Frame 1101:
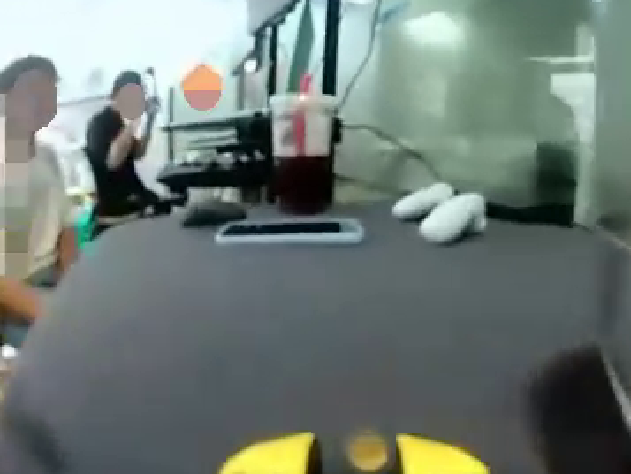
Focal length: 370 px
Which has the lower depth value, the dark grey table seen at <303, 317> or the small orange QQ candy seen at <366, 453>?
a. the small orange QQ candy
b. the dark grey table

a.

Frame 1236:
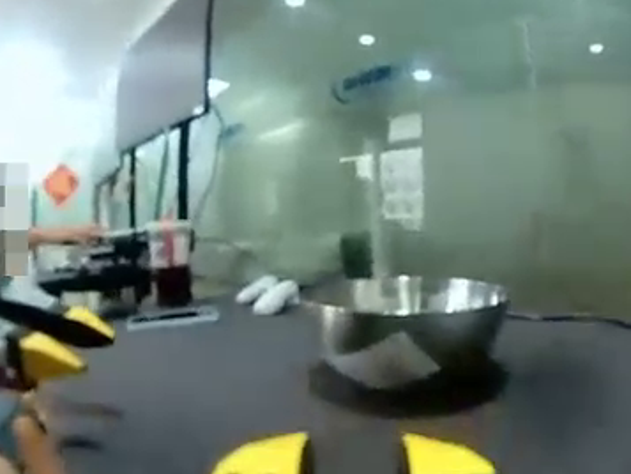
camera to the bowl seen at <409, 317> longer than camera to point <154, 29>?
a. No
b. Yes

a.

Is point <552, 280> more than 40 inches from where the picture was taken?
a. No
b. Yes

a.

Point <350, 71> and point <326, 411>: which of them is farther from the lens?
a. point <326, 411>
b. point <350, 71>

b.

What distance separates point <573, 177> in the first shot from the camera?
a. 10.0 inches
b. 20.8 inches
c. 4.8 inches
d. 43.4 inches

b.

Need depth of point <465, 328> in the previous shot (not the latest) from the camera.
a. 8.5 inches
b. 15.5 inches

a.

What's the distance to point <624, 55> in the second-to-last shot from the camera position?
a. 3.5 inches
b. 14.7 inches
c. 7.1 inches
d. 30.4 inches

b.

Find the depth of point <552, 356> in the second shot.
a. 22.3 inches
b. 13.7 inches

b.

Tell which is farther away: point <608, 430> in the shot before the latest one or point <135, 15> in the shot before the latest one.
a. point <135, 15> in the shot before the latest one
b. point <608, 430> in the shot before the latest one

a.

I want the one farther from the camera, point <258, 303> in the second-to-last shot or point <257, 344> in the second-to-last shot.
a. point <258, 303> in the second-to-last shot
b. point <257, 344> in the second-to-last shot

a.

